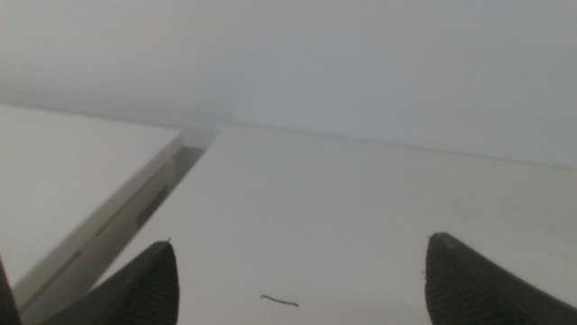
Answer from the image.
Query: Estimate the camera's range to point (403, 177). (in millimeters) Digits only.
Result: 547
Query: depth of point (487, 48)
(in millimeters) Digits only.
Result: 551
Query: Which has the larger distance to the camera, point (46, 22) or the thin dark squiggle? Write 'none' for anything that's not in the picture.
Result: point (46, 22)
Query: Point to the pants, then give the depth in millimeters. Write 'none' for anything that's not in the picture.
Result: none
